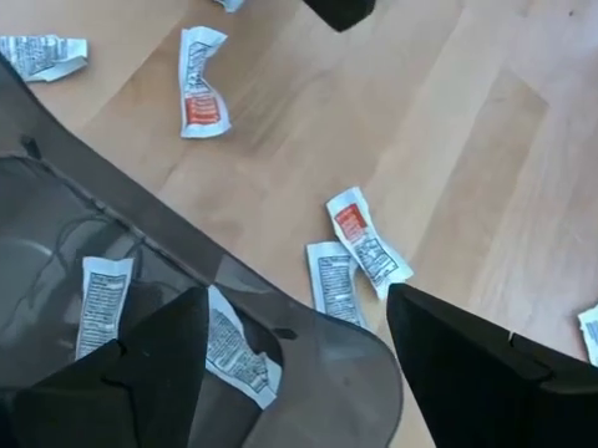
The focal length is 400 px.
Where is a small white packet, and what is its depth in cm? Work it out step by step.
Position in the image: (203, 111)
Opposite edges: (203, 26), (205, 137)
Size in pixels = √((205 - 203)² + (137 - 26)²) = 111 px
Physical size ≈ 6.0 cm
Depth = focal length × physical size / size in pixels = 400 × 6.0 / 111 = 21.6 cm
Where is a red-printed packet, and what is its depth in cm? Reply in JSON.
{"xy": [381, 261], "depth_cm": 22.8}
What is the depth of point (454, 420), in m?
0.077
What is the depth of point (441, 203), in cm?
25.2
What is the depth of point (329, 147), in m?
0.235
